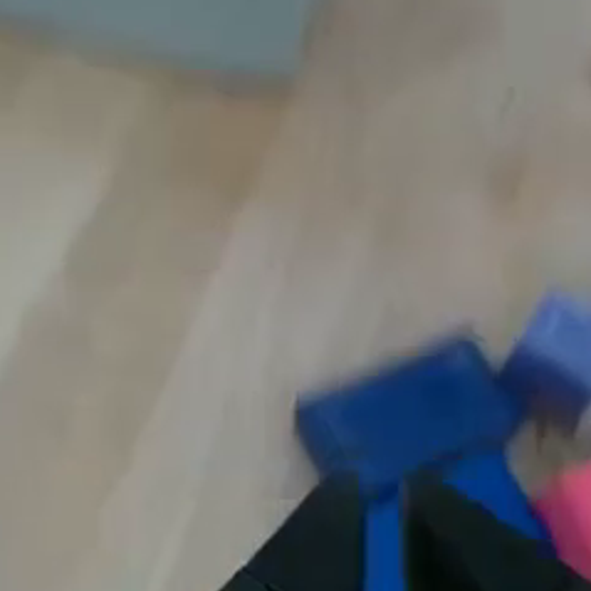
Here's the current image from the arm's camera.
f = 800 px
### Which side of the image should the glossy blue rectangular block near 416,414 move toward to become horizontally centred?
left

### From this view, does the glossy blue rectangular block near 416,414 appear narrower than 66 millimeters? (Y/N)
Y

